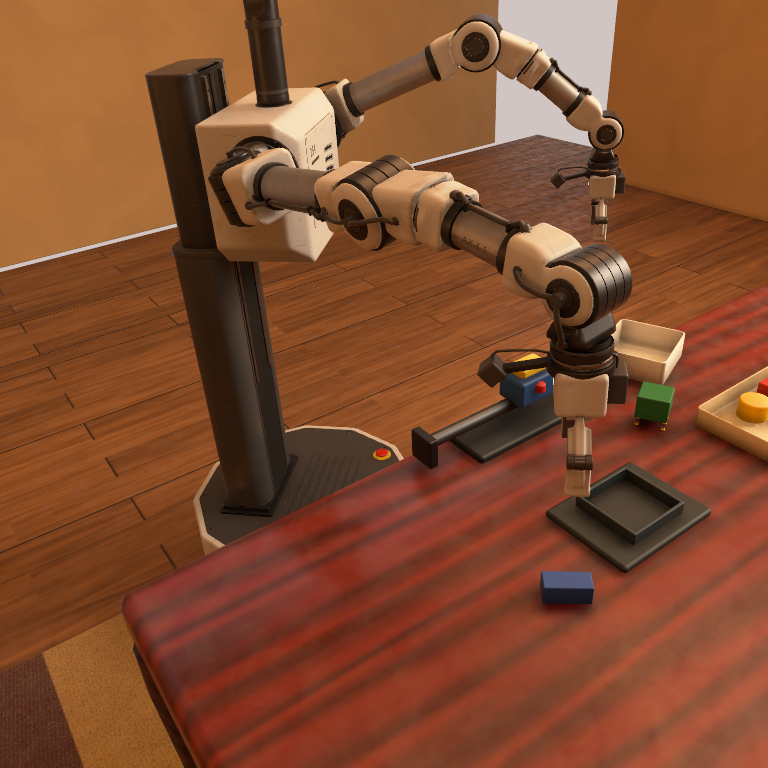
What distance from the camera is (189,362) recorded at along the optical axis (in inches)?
117.82

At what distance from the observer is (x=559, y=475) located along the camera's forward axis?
1.092 m

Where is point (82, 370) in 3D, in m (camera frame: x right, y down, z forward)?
(-1.227, -0.055, 2.984)

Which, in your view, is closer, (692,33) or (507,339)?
(507,339)

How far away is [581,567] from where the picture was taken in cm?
93.6

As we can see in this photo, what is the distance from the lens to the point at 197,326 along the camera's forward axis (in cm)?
153.6

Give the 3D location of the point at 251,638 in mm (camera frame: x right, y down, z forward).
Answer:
(-157, 302, 870)

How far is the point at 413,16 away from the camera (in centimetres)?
480.1

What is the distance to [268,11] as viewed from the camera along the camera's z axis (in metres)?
1.271

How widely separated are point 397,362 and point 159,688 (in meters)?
2.123

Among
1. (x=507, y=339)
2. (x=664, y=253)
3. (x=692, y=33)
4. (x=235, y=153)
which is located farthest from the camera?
(x=692, y=33)

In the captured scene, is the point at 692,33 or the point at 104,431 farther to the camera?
the point at 692,33

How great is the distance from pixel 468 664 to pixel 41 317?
317.5cm

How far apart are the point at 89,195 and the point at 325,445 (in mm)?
2832

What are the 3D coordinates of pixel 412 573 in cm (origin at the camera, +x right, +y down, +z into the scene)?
(3.7, 24.4, 94.3)

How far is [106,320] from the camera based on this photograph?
3.367 m

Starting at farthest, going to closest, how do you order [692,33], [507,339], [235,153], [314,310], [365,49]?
[365,49] > [692,33] > [314,310] > [507,339] > [235,153]

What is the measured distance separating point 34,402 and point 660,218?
330.6 cm

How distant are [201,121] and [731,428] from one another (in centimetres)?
104.8

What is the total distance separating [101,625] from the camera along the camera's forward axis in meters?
1.844

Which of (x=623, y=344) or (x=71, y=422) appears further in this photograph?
(x=71, y=422)

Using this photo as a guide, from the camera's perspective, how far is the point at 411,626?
34.34 inches

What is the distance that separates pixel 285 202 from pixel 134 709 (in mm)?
1220
